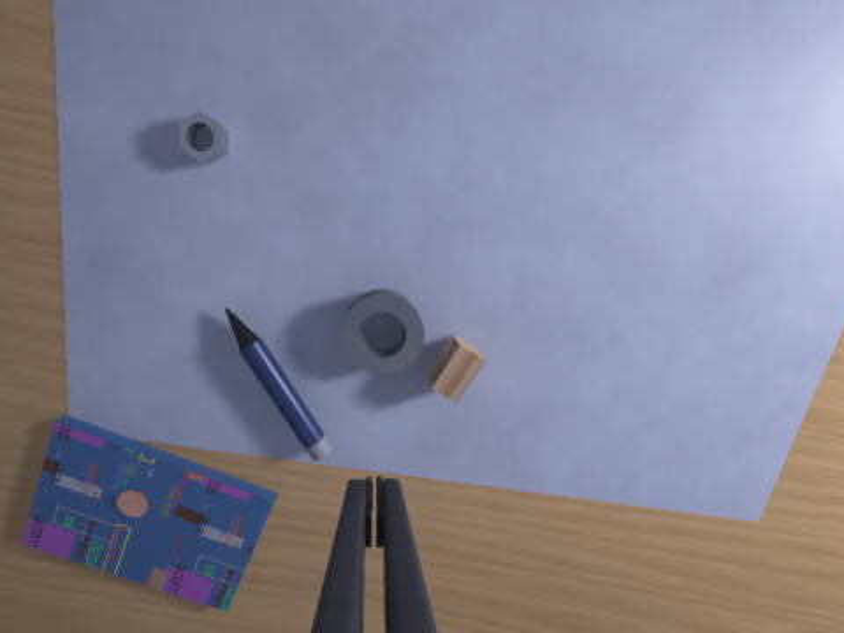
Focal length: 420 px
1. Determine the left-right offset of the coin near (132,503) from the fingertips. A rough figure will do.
left 19 cm
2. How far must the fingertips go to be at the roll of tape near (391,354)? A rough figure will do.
17 cm
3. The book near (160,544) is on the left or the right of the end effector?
left
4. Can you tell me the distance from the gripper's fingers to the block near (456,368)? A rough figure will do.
16 cm
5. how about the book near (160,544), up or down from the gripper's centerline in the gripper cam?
down
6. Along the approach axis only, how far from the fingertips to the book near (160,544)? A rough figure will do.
17 cm
